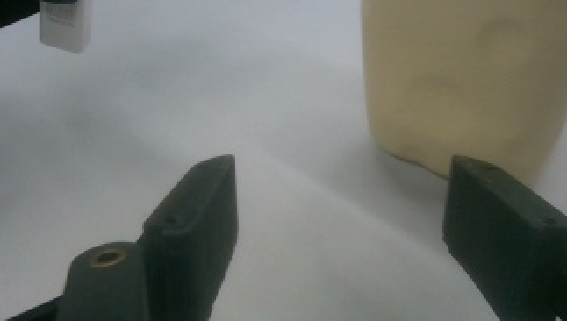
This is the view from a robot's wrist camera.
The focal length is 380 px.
Which of the cup @ (490, 51) and the surface at (179, 149) is at the greater distance from the camera?

the surface at (179, 149)

camera to the surface at (216, 60) longer than camera to the surface at (411, 213)?

yes

From this vantage point, how far off is the surface at (253, 97)?

9.9 in

checking depth order, the surface at (64, 232) or the surface at (158, 100) nearer the camera?

the surface at (64, 232)

Is it more than 4 in from the camera to the surface at (397, 234)?

yes

